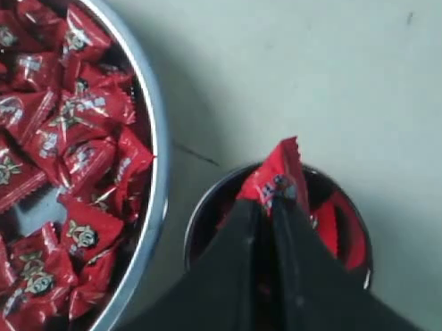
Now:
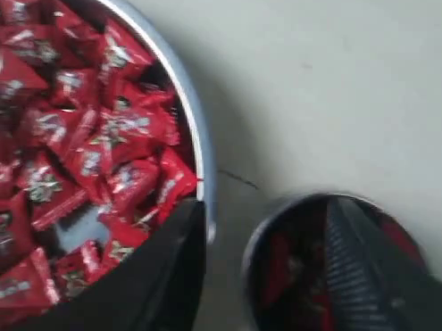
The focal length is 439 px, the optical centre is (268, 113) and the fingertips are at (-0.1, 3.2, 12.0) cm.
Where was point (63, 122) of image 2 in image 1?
[21, 105]
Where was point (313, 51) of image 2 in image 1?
[274, 30]
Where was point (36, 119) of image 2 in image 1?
out of view
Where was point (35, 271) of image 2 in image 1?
out of view
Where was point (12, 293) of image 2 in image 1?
out of view
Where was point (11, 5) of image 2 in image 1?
out of view
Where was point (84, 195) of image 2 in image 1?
[43, 177]
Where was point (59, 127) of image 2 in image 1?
[16, 109]
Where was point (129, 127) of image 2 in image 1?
[86, 108]
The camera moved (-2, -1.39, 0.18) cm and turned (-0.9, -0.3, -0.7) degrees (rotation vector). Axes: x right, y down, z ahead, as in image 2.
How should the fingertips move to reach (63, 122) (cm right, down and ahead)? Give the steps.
In image 1: (21, 105)
Lens distortion: small
Without the rotation = (21, 105) rotated by (0.9, 0.3, 0.7) degrees = (24, 95)
Shift in x = 24 - 63 = -39 px
Pixels from centre = 24 - 268 = -244 px
Depth = (focal length * move right - pixels from centre * move ahead) / shift = (439 * (-2) - (-244) * 0.18) / (-39) = (-878 - (-43.92)) / (-39) = -834.08 / (-39) = 21.4 cm
Right of the camera = (x - centre x) * depth / focal length = (63 - 268) * 21.4 / 439 = -10.0 cm
Down from the camera = (y - centre y) * depth / focal length = (122 - 113) * 21.4 / 439 = 0.4 cm
Offset = (right, down, depth) - fingertips = (-10.0, 0.4, 21.4) - (-0.1, 3.2, 12.0) = (-9.9, -2.8, 9.4) cm
Between the fingers? no
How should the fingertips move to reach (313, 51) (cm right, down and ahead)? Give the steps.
In image 1: (274, 30)
Lens distortion: small
Without the rotation = (274, 30) rotated by (0.9, 0.3, 0.7) degrees = (277, 23)
Shift in x = 277 - 313 = -36 px
Pixels from centre = 277 - 268 = 9 px
Depth = (focal length * move right - pixels from centre * move ahead) / shift = (439 * (-2) - 9 * 0.18) / (-36) = (-878 - 1.62) / (-36) = -879.62 / (-36) = 24.4 cm
Right of the camera = (x - centre x) * depth / focal length = (313 - 268) * 24.4 / 439 = 2.5 cm
Down from the camera = (y - centre y) * depth / focal length = (51 - 113) * 24.4 / 439 = -3.4 cm
Offset = (right, down, depth) - fingertips = (2.5, -3.4, 24.4) - (-0.1, 3.2, 12.0) = (2.6, -6.6, 12.4) cm
Between the fingers? no
